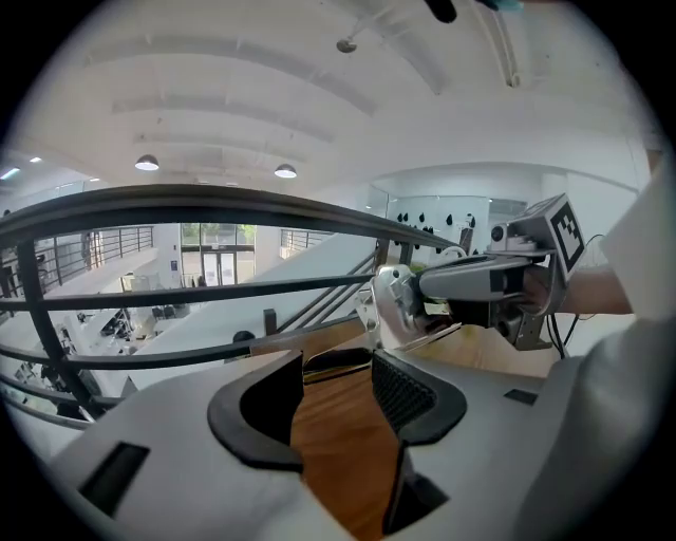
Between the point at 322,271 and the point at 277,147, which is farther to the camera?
the point at 277,147

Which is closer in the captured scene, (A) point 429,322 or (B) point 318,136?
(A) point 429,322

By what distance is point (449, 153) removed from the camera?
5.677ft

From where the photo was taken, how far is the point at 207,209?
0.262 m

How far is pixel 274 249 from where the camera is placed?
22.786 feet

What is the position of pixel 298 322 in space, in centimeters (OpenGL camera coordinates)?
(-60.4, -77.7, -227.3)

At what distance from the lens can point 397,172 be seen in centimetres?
250.4

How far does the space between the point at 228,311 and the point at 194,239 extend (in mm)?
6126

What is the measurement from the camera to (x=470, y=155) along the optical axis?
1.514 m

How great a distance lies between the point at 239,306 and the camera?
1.778m

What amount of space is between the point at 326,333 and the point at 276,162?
5.999m

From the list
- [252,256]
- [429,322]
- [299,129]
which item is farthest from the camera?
[252,256]

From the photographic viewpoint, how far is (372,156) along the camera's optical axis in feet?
9.315

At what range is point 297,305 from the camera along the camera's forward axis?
2.259 m

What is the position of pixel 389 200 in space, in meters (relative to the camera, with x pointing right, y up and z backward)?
(1.569, 2.208, -4.631)

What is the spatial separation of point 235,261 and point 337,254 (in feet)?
20.674

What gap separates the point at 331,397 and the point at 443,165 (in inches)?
112.01

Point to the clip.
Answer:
[338,365]
